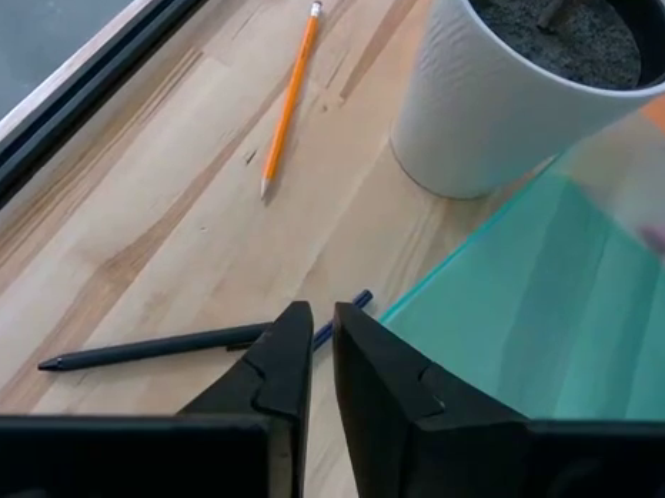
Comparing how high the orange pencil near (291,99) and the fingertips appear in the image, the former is higher.
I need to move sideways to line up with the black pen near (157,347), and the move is 0.084 metres to the left.
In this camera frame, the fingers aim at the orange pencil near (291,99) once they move up.
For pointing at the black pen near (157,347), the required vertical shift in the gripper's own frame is down.
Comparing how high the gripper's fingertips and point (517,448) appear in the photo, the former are higher.
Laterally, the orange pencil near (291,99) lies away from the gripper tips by 0.008 metres to the left.
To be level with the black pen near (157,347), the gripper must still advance 0.129 metres.
